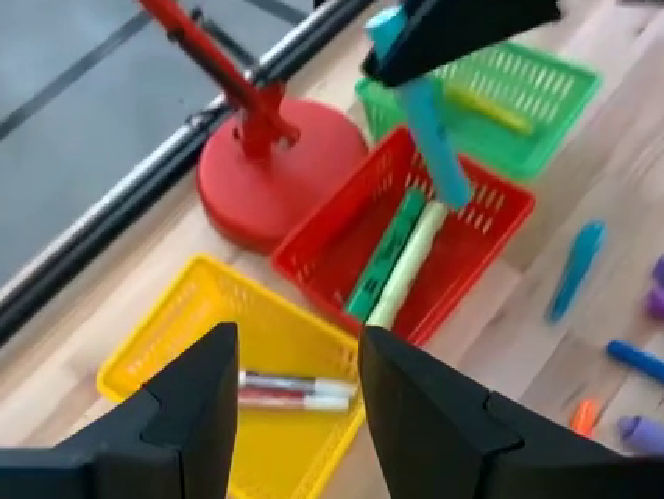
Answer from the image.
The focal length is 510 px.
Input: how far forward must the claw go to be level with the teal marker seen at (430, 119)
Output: 18.2 cm
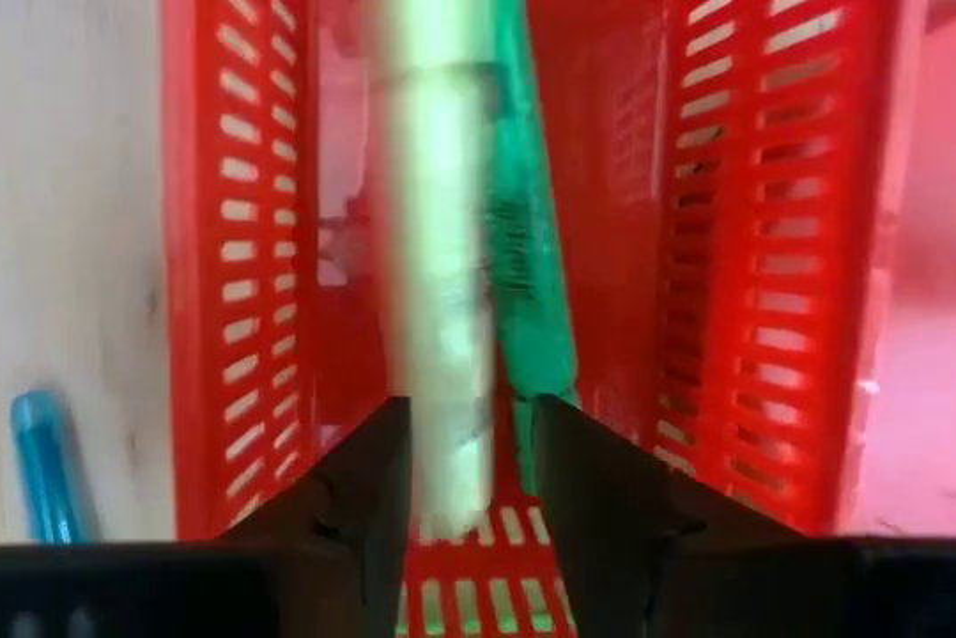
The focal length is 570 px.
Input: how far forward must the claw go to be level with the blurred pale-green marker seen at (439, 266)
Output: 1.5 cm
